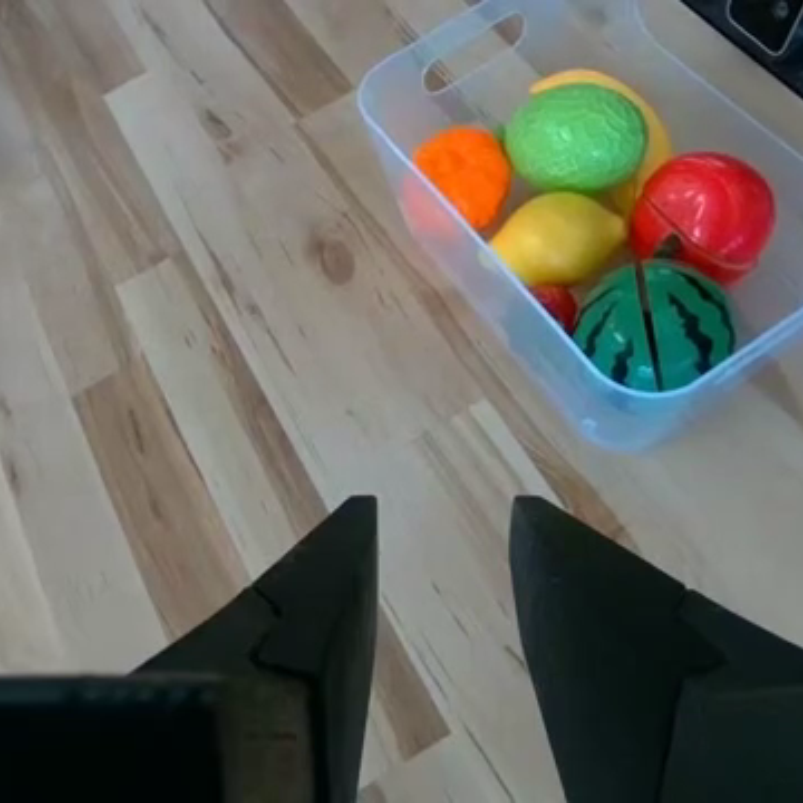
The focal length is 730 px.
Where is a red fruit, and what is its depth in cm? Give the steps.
Position in the image: (705, 199)
Edges: (643, 194), (771, 233)
Apparent size = sqrt((771 - 643)^2 + (233 - 194)^2) = 134 px
Physical size: about 5.4 cm
Depth = focal length * physical size / apparent size = 730 * 5.4 / 134 = 29.4 cm
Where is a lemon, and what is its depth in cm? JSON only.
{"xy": [556, 242], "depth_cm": 31.2}
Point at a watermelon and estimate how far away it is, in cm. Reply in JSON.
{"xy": [656, 337], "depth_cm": 27.4}
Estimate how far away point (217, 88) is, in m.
0.44
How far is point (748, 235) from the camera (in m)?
0.29
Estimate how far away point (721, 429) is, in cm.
30.9
